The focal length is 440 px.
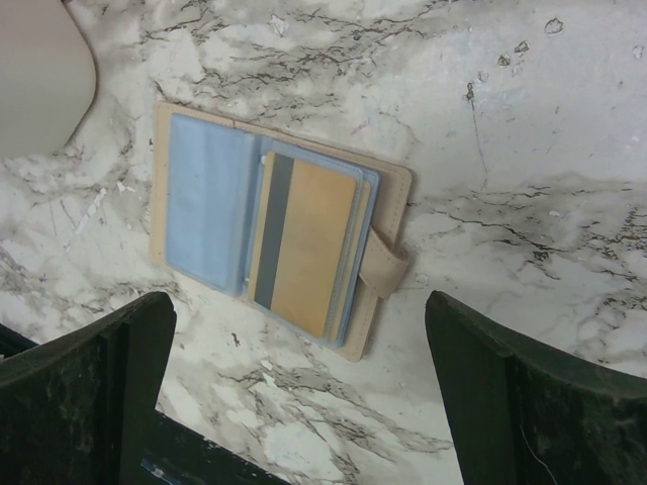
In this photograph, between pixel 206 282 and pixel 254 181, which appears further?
pixel 206 282

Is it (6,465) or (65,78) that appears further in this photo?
(65,78)

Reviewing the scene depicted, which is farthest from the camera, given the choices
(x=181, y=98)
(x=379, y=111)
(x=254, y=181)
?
(x=181, y=98)

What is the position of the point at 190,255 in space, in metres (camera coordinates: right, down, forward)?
(-0.081, 0.008, 0.266)

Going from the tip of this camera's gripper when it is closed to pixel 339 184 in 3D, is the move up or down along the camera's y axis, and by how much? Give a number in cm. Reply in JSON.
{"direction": "up", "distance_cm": 4.7}

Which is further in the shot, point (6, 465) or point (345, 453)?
point (345, 453)

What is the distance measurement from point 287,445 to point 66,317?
0.23 m

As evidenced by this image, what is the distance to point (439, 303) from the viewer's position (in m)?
0.13

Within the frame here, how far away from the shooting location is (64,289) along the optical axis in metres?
0.37

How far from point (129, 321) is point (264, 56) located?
15.8 centimetres

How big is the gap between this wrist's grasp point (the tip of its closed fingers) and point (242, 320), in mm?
133

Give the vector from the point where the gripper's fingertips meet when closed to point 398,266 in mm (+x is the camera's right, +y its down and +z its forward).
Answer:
(43, -9, 51)

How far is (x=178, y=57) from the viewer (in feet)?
0.81

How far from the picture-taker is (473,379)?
10.4 cm

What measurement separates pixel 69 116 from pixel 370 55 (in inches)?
8.33

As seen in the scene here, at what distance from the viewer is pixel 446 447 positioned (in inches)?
8.77

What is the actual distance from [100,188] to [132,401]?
239 mm

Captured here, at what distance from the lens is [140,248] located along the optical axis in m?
0.30

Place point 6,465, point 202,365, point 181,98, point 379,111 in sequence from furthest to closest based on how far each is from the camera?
1. point 202,365
2. point 181,98
3. point 379,111
4. point 6,465

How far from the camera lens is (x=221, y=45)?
0.757 ft

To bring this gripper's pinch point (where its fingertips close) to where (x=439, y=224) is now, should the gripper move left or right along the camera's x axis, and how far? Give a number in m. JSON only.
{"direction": "right", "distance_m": 0.061}

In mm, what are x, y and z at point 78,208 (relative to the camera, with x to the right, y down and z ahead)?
(-187, -26, 328)

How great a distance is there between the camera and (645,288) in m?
0.17

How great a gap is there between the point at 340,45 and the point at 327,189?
65mm

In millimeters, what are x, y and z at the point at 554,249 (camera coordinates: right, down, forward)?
(93, 3, 177)

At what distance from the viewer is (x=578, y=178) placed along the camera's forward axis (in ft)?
0.55

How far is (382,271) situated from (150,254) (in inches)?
6.59
